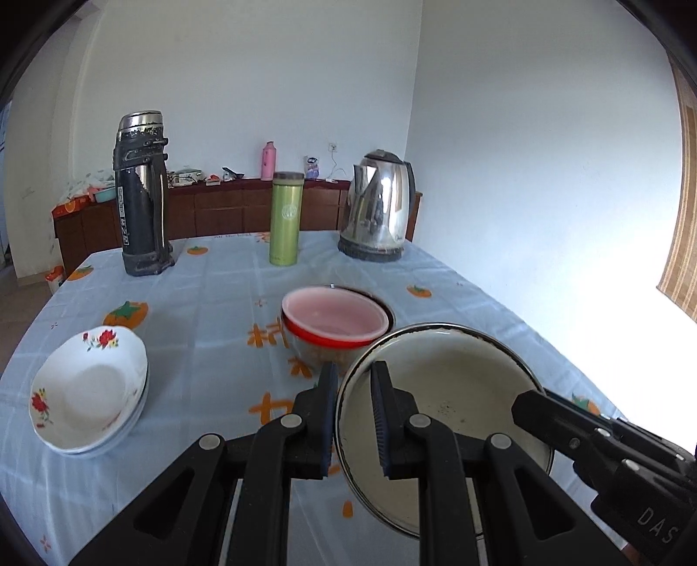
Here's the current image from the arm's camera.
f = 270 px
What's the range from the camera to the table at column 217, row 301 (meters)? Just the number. 0.387
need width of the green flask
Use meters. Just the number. 0.058
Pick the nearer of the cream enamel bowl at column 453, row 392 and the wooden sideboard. cream enamel bowl
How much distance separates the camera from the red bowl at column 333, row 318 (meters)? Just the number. 0.322
